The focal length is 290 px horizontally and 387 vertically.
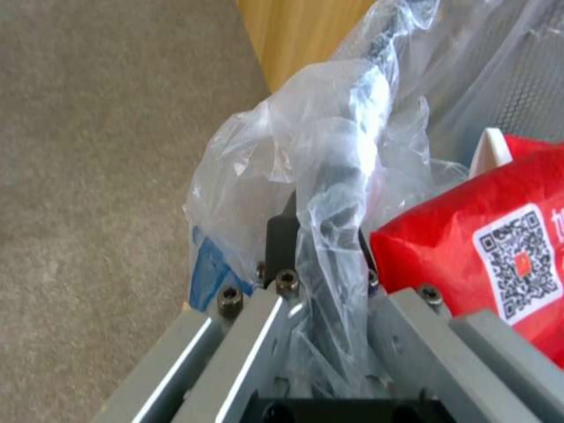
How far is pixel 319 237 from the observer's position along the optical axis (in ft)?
0.333

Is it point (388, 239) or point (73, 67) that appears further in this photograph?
point (73, 67)

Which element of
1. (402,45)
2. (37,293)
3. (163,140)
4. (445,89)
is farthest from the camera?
(163,140)

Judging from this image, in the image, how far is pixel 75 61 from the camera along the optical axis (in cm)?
53.2

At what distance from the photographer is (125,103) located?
1.711 feet

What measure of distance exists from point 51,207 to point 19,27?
1.068 ft

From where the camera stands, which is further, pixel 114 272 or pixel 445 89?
pixel 114 272

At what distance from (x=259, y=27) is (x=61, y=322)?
1.844 ft

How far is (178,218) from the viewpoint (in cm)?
47.1

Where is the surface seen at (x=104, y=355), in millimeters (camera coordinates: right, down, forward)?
(-236, 142, 378)

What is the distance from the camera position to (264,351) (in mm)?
78

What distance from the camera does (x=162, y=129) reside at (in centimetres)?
52.1

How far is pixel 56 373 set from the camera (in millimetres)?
359

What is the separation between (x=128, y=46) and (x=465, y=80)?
61.0 centimetres

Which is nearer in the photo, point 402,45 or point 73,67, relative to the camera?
point 402,45

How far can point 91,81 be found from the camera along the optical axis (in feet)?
1.717

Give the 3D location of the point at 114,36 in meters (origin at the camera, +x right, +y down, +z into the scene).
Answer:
(-0.339, -0.271, 0.577)

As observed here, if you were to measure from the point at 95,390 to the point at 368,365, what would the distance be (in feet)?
1.307

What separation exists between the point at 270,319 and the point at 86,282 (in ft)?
1.389

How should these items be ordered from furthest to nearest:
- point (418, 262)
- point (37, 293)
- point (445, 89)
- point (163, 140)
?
point (163, 140) > point (37, 293) > point (445, 89) > point (418, 262)

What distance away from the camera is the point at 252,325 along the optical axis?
8.1 centimetres

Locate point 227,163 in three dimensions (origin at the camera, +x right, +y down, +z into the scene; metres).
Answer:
(-0.028, -0.020, 0.147)

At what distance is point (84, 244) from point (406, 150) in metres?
0.443
